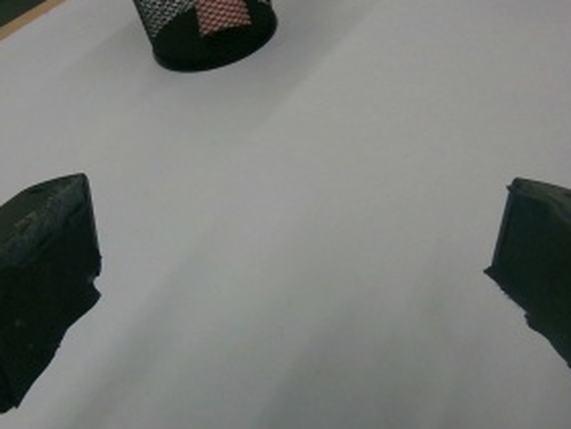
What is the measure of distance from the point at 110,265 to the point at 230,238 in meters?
0.050

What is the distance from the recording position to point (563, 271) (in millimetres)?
76

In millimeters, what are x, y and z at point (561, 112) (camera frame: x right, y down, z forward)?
(115, -42, 188)

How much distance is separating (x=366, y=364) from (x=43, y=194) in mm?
98

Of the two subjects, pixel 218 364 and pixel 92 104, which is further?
pixel 92 104

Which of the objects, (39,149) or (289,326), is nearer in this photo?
(289,326)

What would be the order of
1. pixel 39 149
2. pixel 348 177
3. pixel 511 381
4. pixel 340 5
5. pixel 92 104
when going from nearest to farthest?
pixel 511 381 < pixel 348 177 < pixel 39 149 < pixel 92 104 < pixel 340 5

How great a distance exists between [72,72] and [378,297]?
0.267 meters

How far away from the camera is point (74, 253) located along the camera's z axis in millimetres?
84

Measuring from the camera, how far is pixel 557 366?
12.3 cm

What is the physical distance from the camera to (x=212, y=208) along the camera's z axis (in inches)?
7.34

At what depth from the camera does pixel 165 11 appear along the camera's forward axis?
25.1 centimetres

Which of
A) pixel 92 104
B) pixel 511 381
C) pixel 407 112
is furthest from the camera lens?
pixel 92 104

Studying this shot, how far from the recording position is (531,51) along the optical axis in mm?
220

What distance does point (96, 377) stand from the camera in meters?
0.143

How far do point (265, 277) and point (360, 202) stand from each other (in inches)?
1.91

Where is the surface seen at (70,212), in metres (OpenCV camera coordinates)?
(-0.042, 0.000, 0.084)

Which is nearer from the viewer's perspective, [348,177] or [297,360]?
[297,360]

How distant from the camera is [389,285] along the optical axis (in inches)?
5.82

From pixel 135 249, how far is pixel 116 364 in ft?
0.163

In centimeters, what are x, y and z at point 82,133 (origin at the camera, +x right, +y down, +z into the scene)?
(-11.6, -4.6, 24.5)

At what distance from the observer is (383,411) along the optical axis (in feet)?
0.400

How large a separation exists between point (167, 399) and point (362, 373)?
0.060 metres
